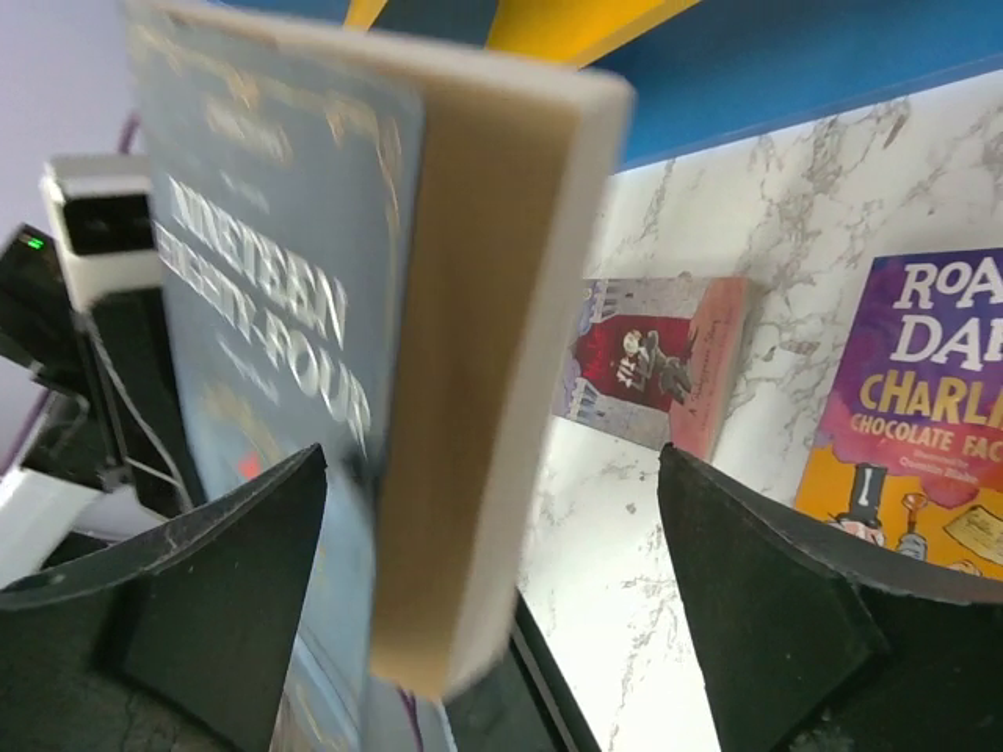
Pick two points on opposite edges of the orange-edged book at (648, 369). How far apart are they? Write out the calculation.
Actual span ≈ 12.8 cm
Edge pixels: (631, 439), (673, 277)
Span in the image = √((673 - 631)² + (439 - 277)²) = 167 px
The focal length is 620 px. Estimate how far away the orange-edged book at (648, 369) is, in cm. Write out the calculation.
Distance from the camera = focal length · actual span / span in the image = 620 · 12.8 / 167 = 47.5 cm
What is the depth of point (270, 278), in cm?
15.6
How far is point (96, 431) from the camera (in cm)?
35.8
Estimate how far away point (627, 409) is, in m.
0.48
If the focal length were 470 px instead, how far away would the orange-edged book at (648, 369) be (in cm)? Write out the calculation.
Distance from the camera = focal length · actual span / span in the image = 470 · 12.8 / 167 = 36.0 cm
